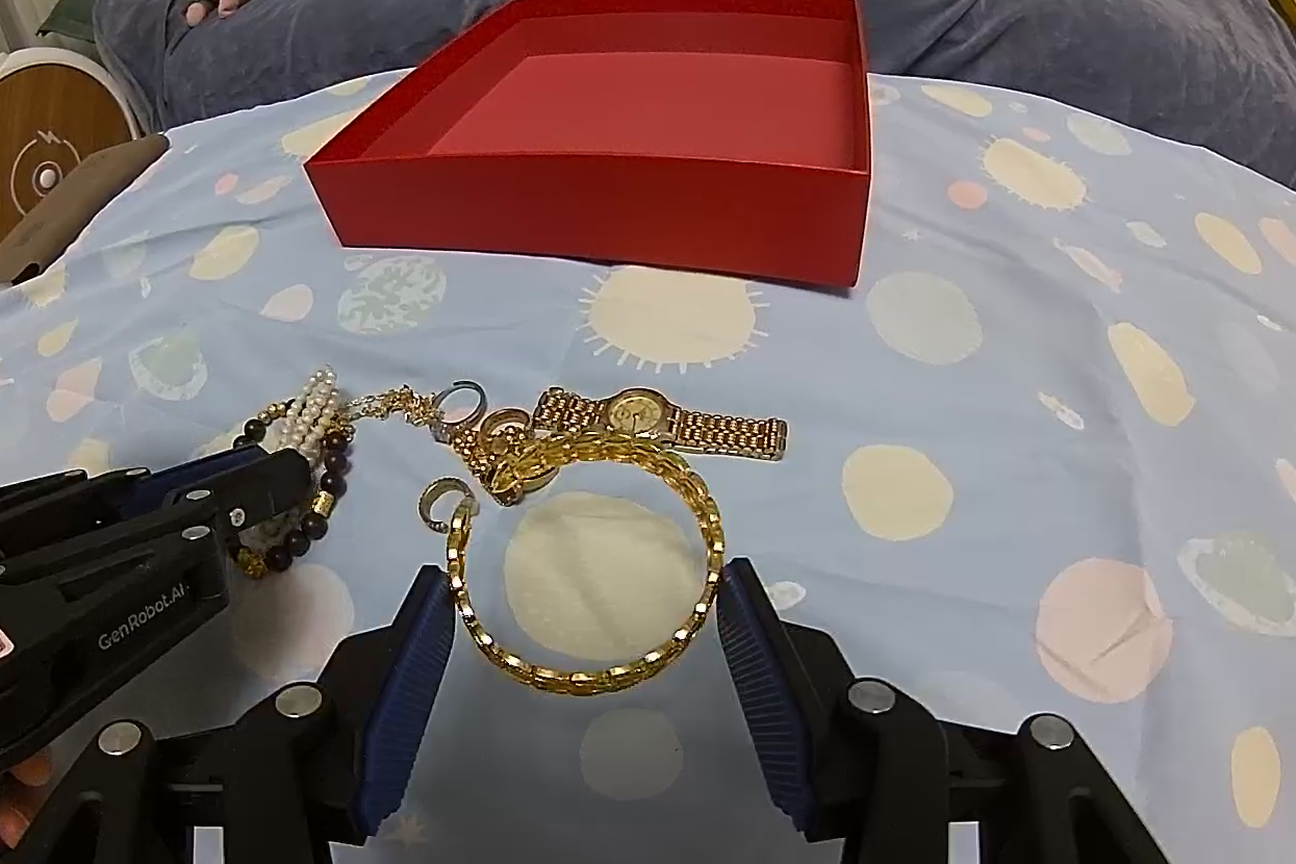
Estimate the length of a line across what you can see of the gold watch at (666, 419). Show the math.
Physical size ≈ 8.0 cm
Edges: (540, 400), (785, 438)
Apparent size = √((785 − 540)² + (438 − 400)²) = 248 px
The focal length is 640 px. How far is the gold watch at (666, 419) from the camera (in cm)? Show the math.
Depth = focal length × physical size ÷ apparent size = 640 × 8.0 ÷ 248 = 20.6 cm
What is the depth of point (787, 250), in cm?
21.7
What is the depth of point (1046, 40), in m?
0.550
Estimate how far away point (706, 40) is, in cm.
36.8
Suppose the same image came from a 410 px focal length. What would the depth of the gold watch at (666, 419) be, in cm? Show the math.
Depth = focal length × physical size ÷ apparent size = 410 × 8.0 ÷ 248 = 13.2 cm
